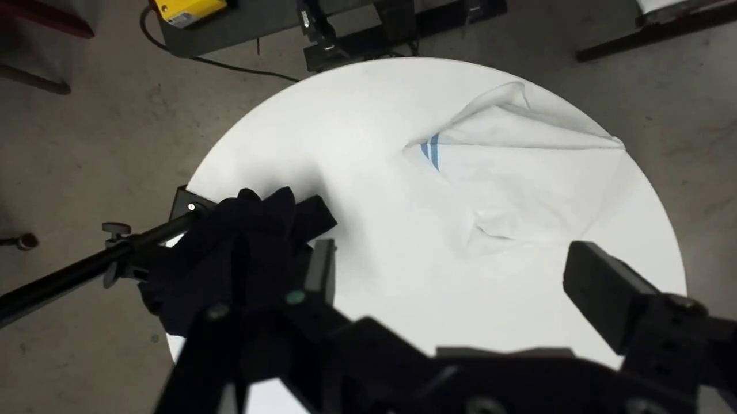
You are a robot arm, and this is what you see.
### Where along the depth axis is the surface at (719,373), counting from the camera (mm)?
114 millimetres

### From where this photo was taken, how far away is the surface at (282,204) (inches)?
23.2 inches

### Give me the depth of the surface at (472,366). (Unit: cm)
9.2 centimetres

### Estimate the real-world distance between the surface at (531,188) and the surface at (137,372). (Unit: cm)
189.2 centimetres

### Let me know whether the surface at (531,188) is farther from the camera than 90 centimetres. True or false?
False

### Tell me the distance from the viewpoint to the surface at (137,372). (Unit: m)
1.829 metres

